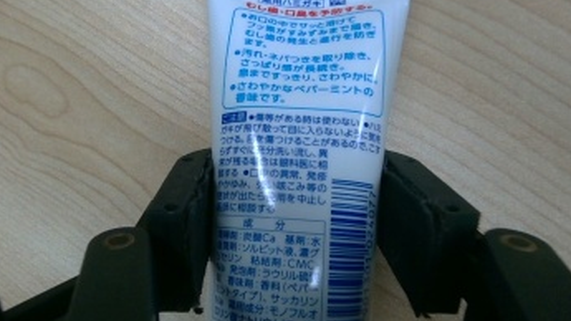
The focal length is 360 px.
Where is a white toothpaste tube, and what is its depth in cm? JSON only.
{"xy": [308, 17], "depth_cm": 10.0}
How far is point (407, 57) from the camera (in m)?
0.11
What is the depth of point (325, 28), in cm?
9.8
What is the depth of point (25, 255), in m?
0.11
